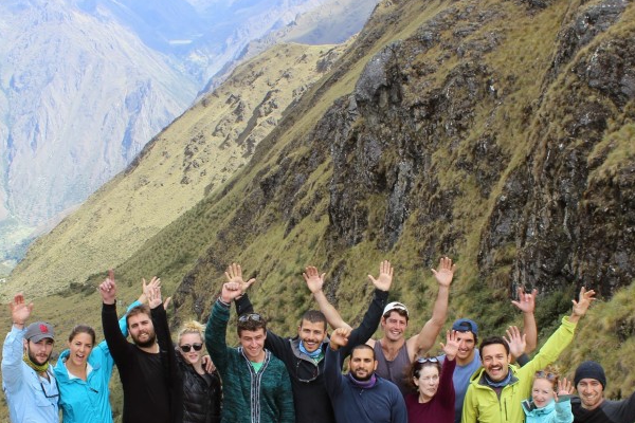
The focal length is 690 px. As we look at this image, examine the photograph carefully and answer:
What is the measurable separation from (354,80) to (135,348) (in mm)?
71687

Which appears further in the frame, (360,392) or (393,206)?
(393,206)

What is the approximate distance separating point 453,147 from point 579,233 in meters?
12.9

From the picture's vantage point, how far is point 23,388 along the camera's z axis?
659 centimetres

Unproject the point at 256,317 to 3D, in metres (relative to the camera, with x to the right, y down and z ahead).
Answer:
(-0.65, 1.14, 7.22)

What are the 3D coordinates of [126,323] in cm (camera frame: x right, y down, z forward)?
(-209, 123, 739)

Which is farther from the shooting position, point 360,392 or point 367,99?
point 367,99

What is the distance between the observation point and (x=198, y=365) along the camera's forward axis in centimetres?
725

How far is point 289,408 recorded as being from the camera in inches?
286

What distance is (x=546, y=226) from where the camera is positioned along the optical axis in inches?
891

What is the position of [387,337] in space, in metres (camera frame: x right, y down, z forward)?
(0.80, 1.45, 7.75)

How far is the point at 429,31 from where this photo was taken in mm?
38523

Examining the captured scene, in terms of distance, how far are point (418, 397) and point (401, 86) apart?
105 feet

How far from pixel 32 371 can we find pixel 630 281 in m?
16.3

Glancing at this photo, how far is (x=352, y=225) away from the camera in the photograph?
40.2 meters

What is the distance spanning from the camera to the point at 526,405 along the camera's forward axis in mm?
6878

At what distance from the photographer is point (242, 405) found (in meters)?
7.17

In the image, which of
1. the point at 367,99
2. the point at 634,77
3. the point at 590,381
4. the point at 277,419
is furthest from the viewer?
the point at 367,99

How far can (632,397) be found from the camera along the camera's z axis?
5984 millimetres

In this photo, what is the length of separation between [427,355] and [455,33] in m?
31.2

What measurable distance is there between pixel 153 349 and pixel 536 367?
4022 mm

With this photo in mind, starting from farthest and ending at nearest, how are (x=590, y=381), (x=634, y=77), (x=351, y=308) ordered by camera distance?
(x=351, y=308)
(x=634, y=77)
(x=590, y=381)

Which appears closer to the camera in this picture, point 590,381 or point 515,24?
point 590,381
